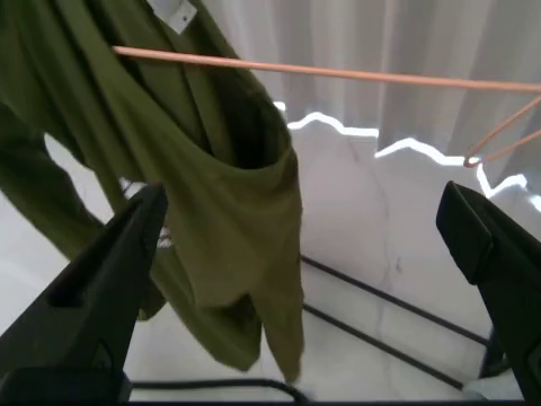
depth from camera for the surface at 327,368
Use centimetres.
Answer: 102.2cm
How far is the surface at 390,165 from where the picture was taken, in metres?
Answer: 1.386m
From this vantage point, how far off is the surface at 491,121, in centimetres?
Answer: 114.0cm
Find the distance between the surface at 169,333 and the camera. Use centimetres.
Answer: 115.3cm
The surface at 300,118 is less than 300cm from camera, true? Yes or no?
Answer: yes
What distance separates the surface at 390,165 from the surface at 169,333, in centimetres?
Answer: 98.5cm
